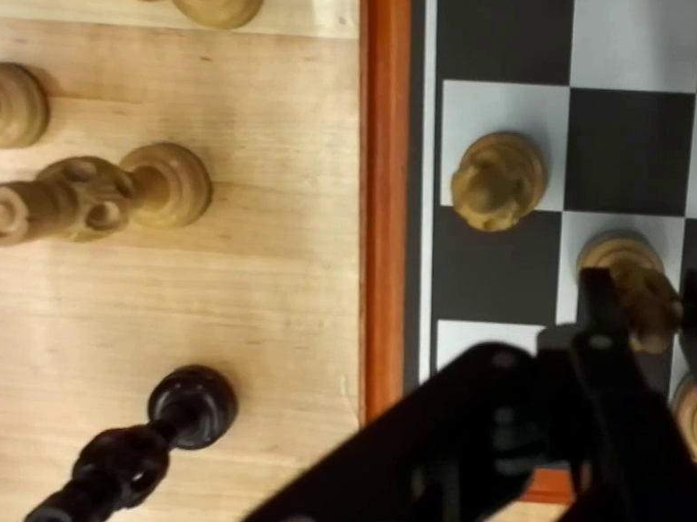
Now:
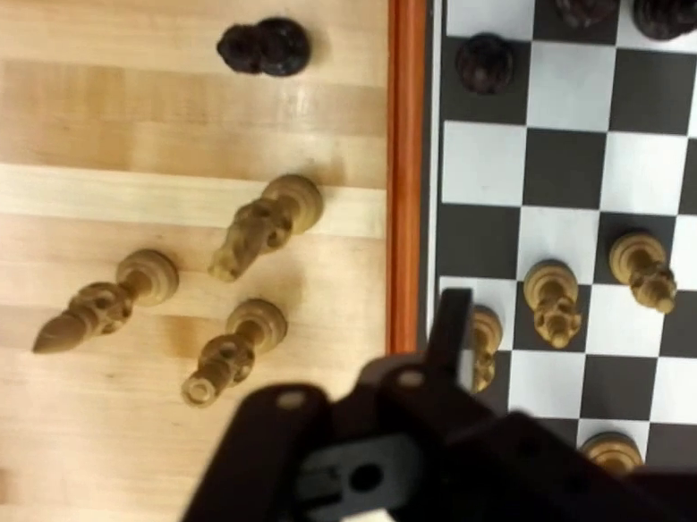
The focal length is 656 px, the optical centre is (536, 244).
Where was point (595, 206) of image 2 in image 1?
out of view
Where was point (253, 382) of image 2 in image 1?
[162, 282]
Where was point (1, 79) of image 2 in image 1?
out of view
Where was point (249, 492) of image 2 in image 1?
on the gripper
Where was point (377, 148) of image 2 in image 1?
out of view
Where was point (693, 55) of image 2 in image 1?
out of view
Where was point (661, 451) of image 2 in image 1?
out of view
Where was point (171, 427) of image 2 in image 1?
[41, 358]
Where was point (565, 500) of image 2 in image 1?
on the gripper
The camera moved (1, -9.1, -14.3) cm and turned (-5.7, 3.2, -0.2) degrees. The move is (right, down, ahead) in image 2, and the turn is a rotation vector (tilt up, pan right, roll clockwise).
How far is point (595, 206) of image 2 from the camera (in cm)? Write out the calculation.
Same point in image 1: out of view, so can't triangulate
Estimated depth ≈ 33.7 cm
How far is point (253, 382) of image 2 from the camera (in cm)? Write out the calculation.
Same point in image 1: (162, 282)
Lens distortion: small
Corrected for the turn = (162, 282) rotated by (5.7, -3.2, 0.2) degrees = (112, 215)
Disparity in y = 215 − 382 = -167 px
Pixels from centre = 215 − 244 = -29 px
Depth = (focal length × move down − pixels from centre × move ahead) ÷ disparity = (656 × (-9.1) − (-29) × (-14.3)) ÷ (-167) = (-5969.6 − 414.7) ÷ (-167) = -6384.3 ÷ (-167) = 38.2 cm
